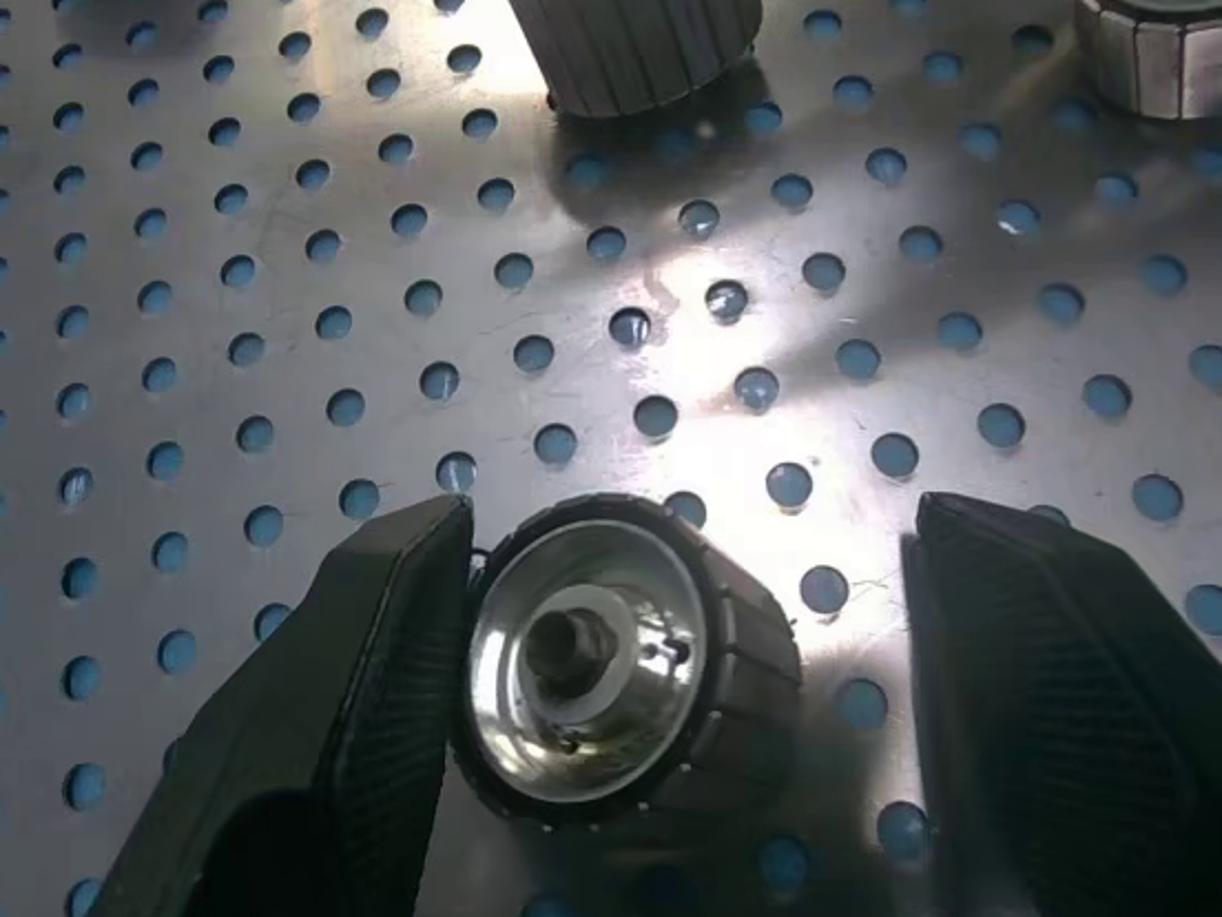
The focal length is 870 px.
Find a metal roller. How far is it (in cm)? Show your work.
Pixel: (638, 7)
Edges: (516, 15), (760, 15)
Size in pixels = 760 − 516 = 244 px
Real size ≈ 3.6 cm
Distance = focal length × real size ÷ size in pixels = 870 × 3.6 ÷ 244 = 12.8 cm
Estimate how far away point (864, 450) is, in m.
0.117
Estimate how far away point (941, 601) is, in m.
0.104
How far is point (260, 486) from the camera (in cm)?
13.0
